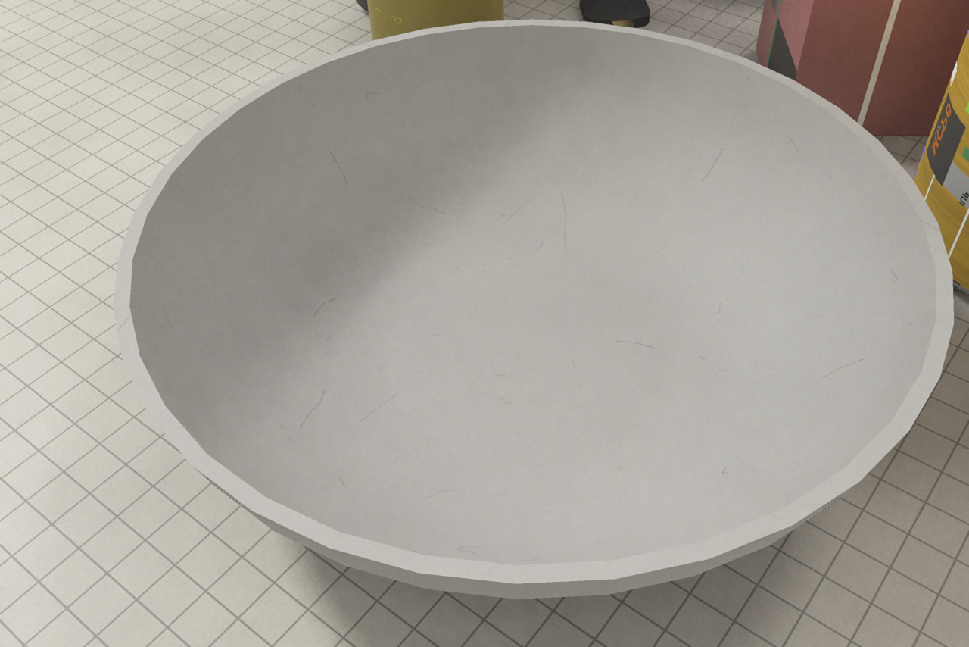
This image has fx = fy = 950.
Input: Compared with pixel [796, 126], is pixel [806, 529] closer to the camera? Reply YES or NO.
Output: YES
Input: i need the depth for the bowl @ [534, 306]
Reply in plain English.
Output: Looks like 9.1 in.
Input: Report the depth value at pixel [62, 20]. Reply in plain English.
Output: Roughly 13.7 in.
